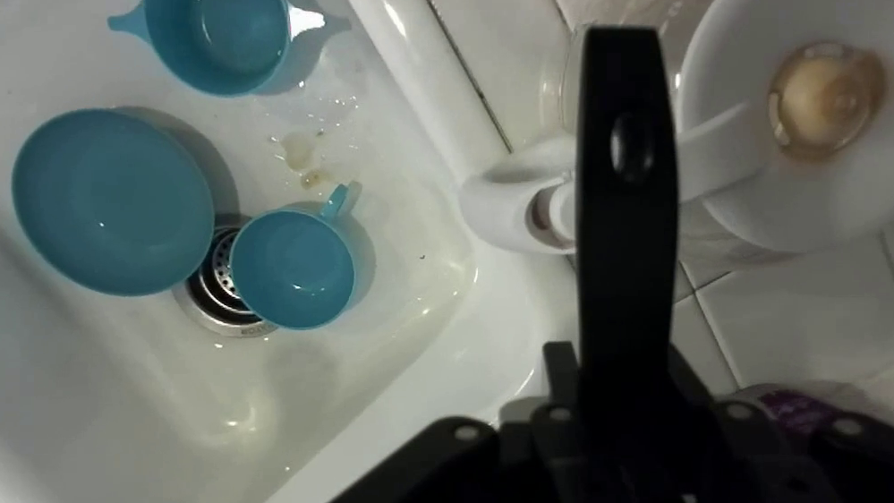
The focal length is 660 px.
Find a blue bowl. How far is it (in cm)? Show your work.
Pixel: (108, 181)
Endpoints: (69, 277), (155, 129)
Size in the image = sqrt((155 - 69)^2 + (277 - 129)^2) = 171 px
True size ≈ 13.8 cm
Distance = focal length * true size / size in the image = 660 * 13.8 / 171 = 53.3 cm
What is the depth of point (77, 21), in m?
0.486
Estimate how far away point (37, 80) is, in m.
0.500
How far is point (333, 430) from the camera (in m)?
0.566
